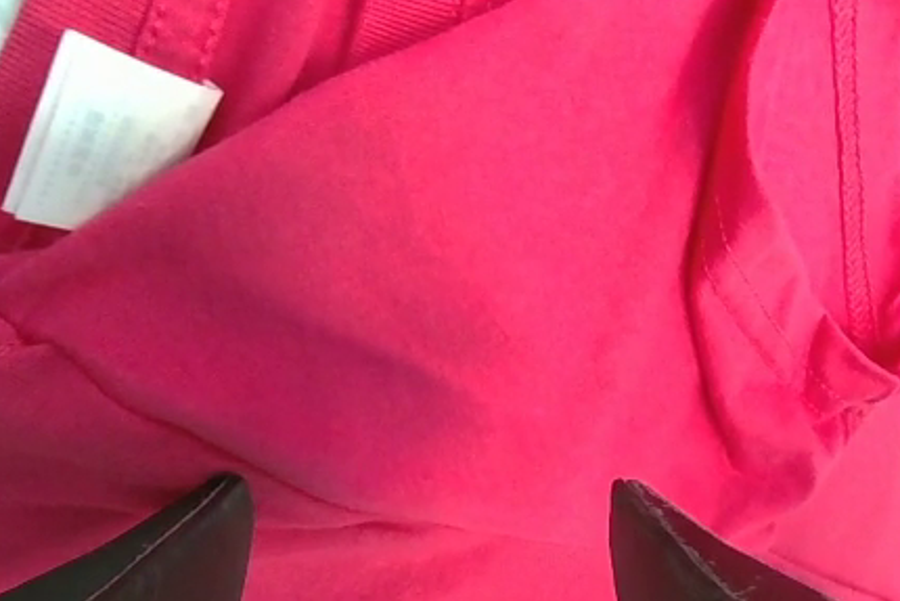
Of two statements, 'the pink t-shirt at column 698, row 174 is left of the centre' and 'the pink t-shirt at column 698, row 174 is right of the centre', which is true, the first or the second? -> The second
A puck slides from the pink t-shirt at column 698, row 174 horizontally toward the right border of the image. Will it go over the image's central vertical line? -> No
